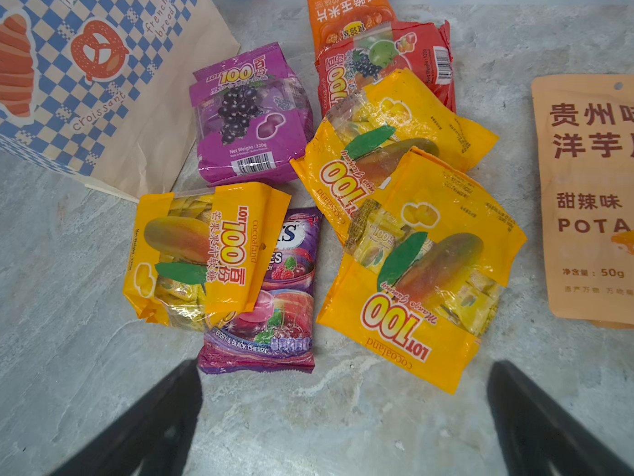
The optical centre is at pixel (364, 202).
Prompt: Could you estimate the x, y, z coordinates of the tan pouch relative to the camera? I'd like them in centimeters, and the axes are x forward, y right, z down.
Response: 28.2, 26.1, 0.1

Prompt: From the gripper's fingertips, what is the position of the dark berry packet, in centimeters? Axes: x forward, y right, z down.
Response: 22.4, -8.2, 4.3

